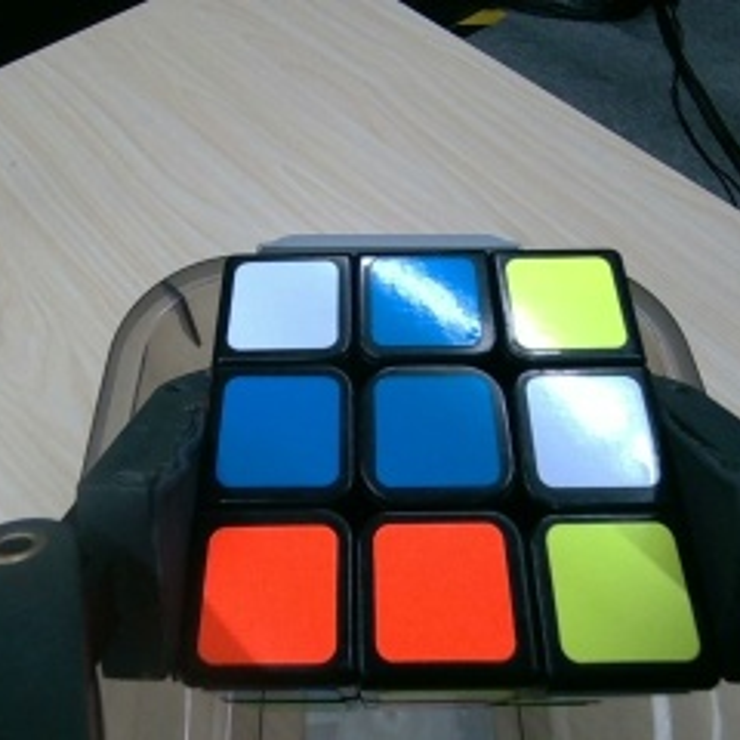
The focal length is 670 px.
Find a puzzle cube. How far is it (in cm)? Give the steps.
Pixel: (433, 464)
Edges: (450, 251), (450, 698)
Size in pixels = 698 - 251 = 447 px
True size ≈ 6.0 cm
Distance from the camera = focal length · true size / size in pixels = 670 · 6.0 / 447 = 9.0 cm
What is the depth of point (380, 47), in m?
0.471
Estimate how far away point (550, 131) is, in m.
0.429
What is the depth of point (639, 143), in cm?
135.5
